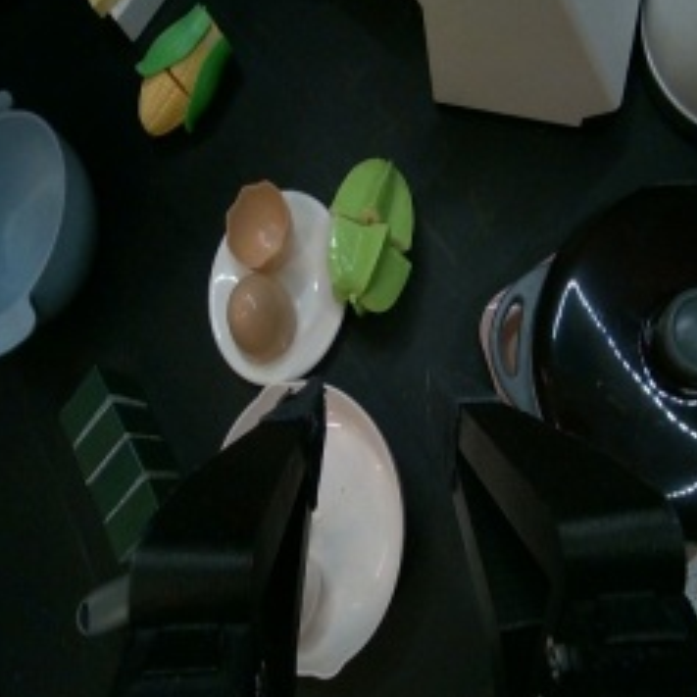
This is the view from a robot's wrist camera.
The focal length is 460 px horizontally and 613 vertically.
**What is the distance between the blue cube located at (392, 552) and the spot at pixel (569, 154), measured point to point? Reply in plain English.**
I can't find the blue cube in this picture.

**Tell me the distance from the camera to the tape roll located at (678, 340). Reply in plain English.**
I don't see any tape roll in this image.

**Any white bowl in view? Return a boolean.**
true

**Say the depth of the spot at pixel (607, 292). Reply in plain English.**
0.184 m from the camera.

